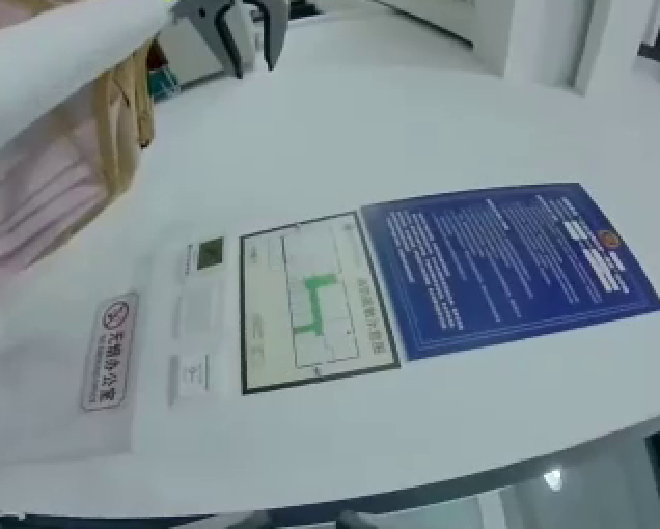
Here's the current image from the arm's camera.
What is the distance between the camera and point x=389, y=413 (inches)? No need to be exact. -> 13
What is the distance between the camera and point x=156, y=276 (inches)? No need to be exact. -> 21
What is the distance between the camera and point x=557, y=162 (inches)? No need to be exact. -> 25
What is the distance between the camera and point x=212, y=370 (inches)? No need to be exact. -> 16
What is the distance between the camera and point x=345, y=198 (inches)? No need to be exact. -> 24
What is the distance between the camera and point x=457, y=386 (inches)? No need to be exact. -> 14
